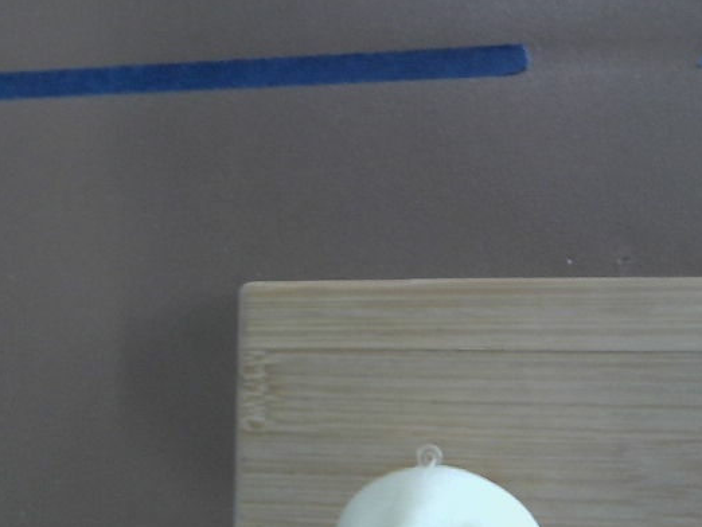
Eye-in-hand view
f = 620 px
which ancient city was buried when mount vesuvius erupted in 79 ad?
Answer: pompeii was buried by the eruption, along with nearby towns like herculaneum.
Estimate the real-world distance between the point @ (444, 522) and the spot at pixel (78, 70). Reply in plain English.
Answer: Around 186mm, point to point.
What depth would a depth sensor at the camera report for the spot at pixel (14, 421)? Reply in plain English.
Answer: 210mm, roughly.
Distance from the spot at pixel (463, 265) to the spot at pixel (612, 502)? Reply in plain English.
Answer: Looks like 76mm.
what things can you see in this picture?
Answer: there's a strip of blue tape, a light wooden board and a pale rounded object on a grey-brown surface.
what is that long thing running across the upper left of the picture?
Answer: it's a strip of blue tape stuck to the surface.
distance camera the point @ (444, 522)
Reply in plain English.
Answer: It's roughly 136mm from the lens.
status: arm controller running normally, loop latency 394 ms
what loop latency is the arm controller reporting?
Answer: 394 ms
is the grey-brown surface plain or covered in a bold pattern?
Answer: it's plain
